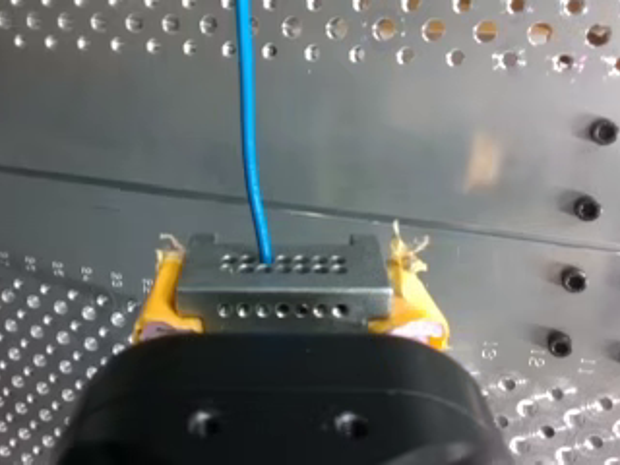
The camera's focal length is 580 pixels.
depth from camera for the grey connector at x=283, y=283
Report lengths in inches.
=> 4.6
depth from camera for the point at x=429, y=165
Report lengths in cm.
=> 25.7
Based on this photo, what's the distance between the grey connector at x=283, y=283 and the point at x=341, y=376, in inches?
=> 1.5
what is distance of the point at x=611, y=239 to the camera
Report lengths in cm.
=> 24.3
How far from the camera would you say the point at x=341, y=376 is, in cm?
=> 8.0
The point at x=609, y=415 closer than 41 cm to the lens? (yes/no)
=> yes
